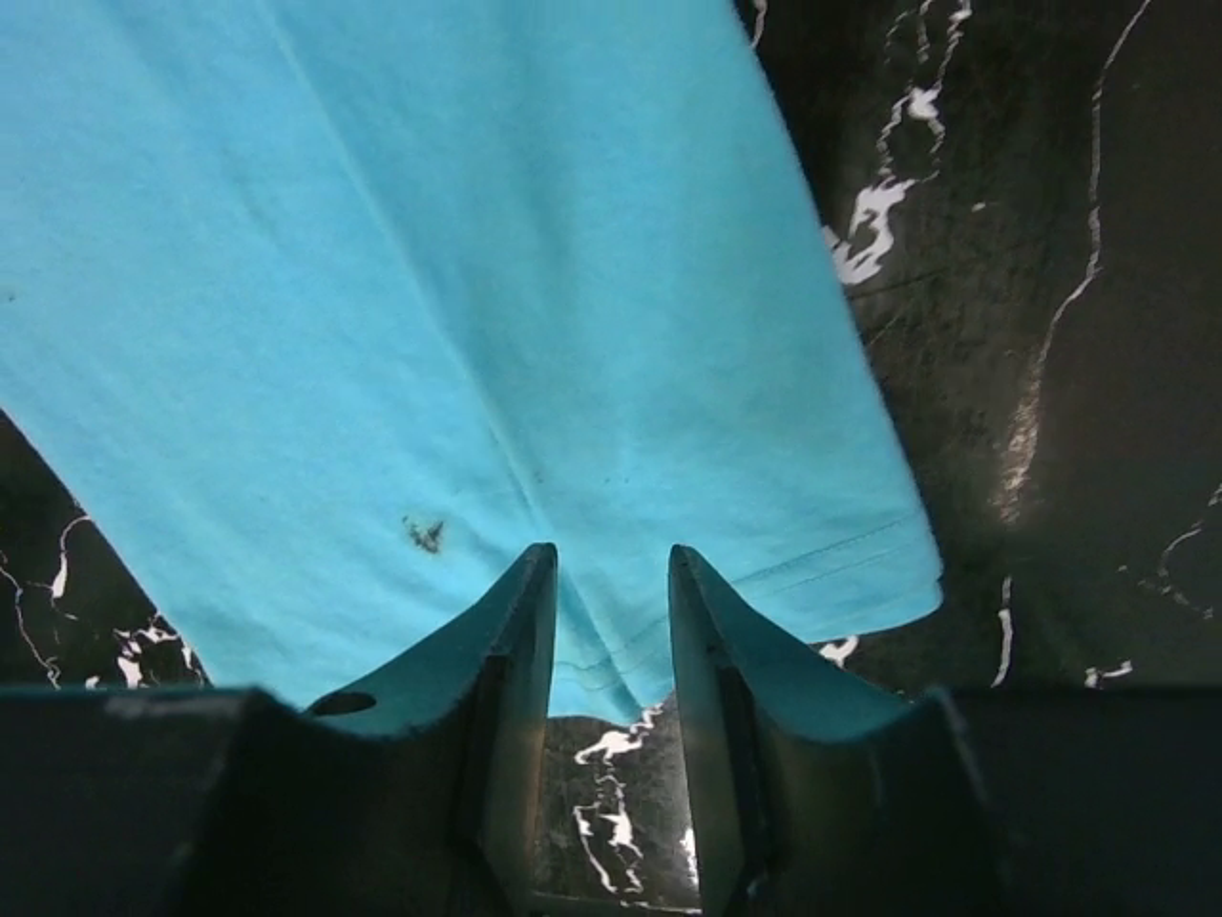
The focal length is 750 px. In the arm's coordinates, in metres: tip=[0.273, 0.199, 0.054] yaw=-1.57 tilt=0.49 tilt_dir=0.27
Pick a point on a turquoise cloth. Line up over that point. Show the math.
Turquoise cloth: pixel (392, 295)
Spot straight below the gripper: (635, 477)
Error right in the image ~ -0.057 m
Error up in the image ~ 0.046 m
Image right, in the arm's axes = (cos(yaw), sin(yaw)) = (cos(-1.57), sin(-1.57)) = (0.001, -1.000)
Image up, in the arm's axes = (-sin(yaw), cos(yaw)) = (1.000, 0.001)
Move = error right * image right + error up * image up = -0.057 * (0.001, -1.000) + 0.046 * (1.000, 0.001) = (0.046, 0.057) m
Goal = tip + move = (0.273, 0.199) + (0.046, 0.057) = (0.319, 0.256) m
Distance to move = sqrt(0.046**2 + 0.057**2) = 0.073 m
Already lined up (within 0.02 m)? 0.073 >= 0.02, so no
